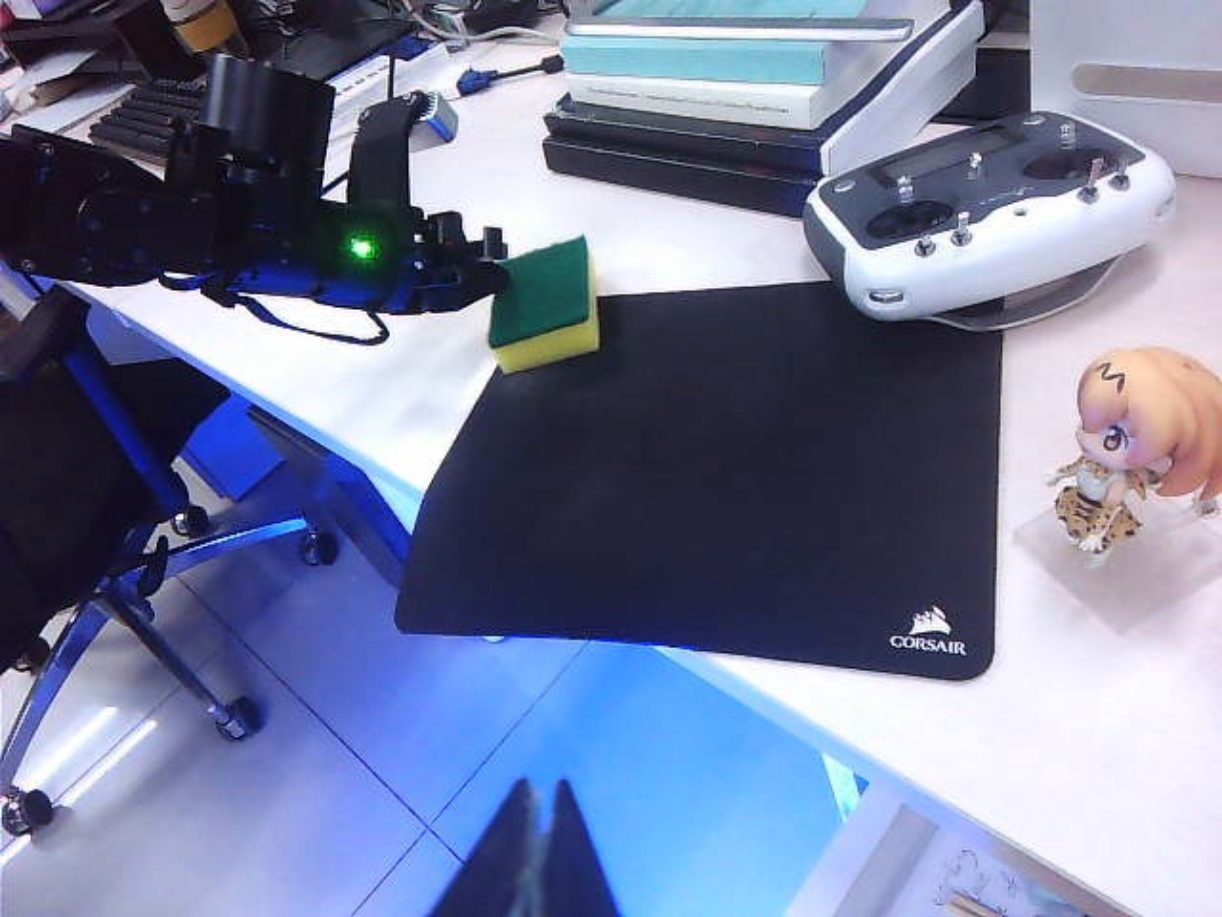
the sponge at (547, 306) breadth	73 mm.
distant one of the office chair at (77, 497), the sponge at (547, 306)	The office chair.
